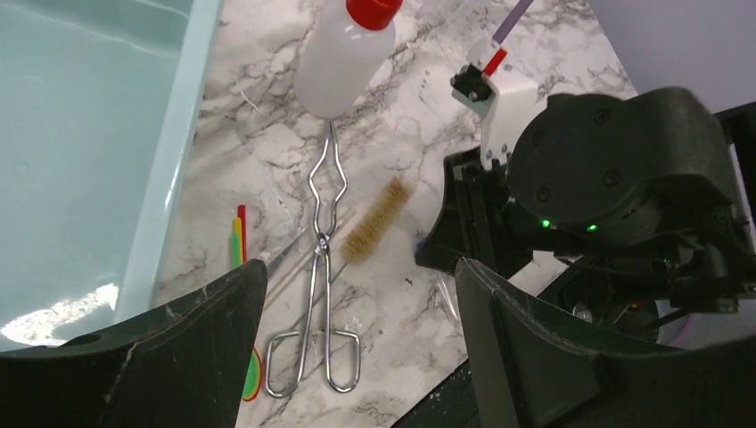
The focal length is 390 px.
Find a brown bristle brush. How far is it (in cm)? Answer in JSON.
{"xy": [365, 235], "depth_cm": 35.0}
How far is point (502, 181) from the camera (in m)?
0.263
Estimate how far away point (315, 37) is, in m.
0.285
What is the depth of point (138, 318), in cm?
8.7
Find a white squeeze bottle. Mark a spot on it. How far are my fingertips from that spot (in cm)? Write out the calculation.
Where the fingertips would meet: at (362, 267), depth ~ 14.9 cm
White squeeze bottle: at (350, 45), depth ~ 27.1 cm
Ahead = object depth - fingertip depth = 27.1 - 14.9 = 12.2 cm
Right of the fingertips ~ -1.4 cm
Down from the fingertips ~ -14.1 cm
Distance = sqrt(ahead**2 + right**2 + down**2) = sqrt(12.2**2 + (-1.4)**2 + (-14.1)**2) = 18.7 cm
